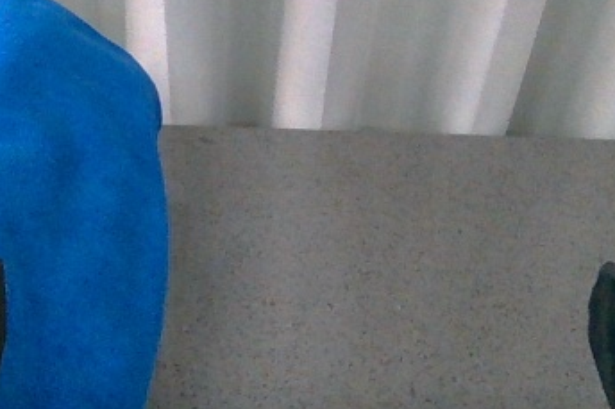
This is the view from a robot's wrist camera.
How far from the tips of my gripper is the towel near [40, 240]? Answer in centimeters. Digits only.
23.0

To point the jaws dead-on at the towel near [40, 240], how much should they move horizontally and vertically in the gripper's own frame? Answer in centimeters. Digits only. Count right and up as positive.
(-9.0, -12.4)

